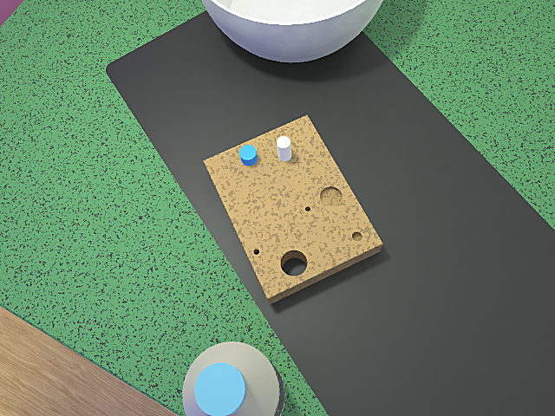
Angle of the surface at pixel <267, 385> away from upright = 36 degrees
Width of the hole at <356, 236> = 9 mm
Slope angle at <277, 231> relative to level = 0 degrees
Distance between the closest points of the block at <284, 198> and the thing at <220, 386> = 45 mm
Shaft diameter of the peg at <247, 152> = 16 mm
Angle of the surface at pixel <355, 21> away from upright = 6 degrees
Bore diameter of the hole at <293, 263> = 23 mm
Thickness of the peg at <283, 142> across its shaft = 12 mm
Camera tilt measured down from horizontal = 68 degrees
